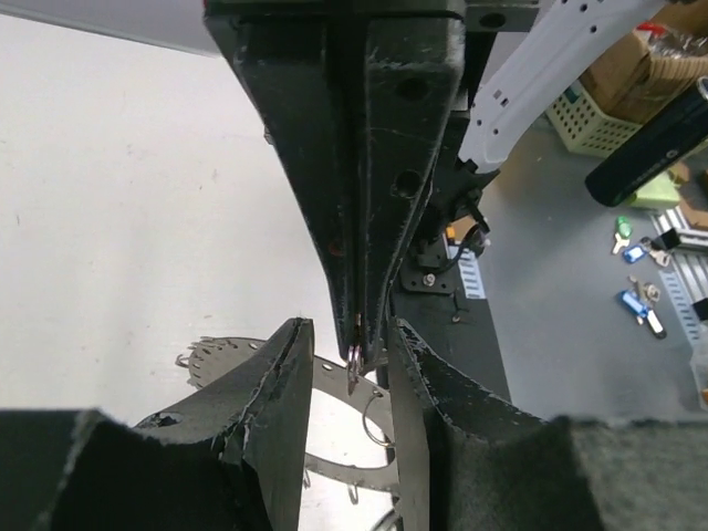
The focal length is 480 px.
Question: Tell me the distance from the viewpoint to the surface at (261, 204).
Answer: 55.3cm.

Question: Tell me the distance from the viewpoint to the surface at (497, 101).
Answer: 45.7cm.

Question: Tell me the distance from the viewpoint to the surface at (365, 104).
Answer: 12.4cm.

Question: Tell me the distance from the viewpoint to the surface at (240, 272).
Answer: 50.1cm.

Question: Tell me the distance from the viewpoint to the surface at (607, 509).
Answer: 3.0cm.

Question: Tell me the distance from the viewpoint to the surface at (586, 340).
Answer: 62.0cm.

